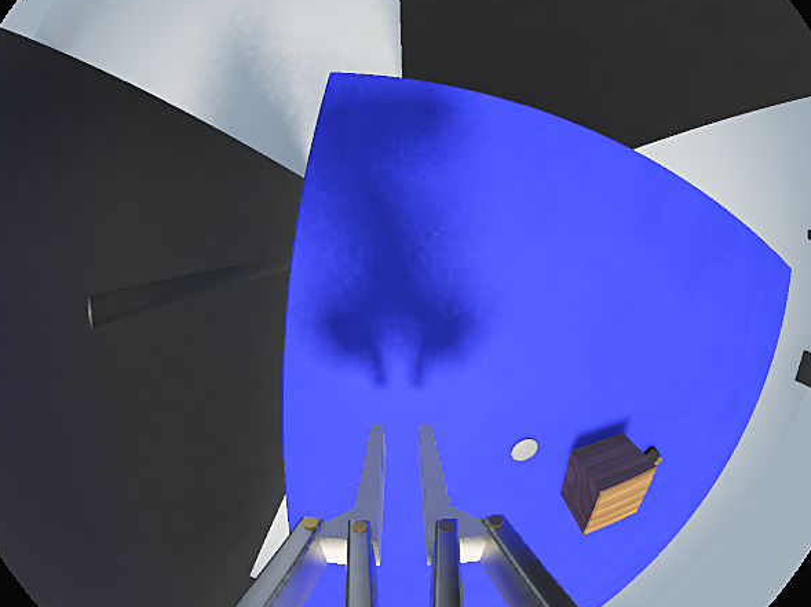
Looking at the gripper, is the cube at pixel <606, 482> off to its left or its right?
The cube at pixel <606, 482>? right.

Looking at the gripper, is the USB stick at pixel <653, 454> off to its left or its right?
The USB stick at pixel <653, 454>? right.

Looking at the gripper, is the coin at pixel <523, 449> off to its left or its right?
The coin at pixel <523, 449>? right.

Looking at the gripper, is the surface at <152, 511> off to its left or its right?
The surface at <152, 511>? left.

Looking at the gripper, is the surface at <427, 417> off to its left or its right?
The surface at <427, 417>? right.

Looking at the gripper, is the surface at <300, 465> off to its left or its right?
The surface at <300, 465>? left.

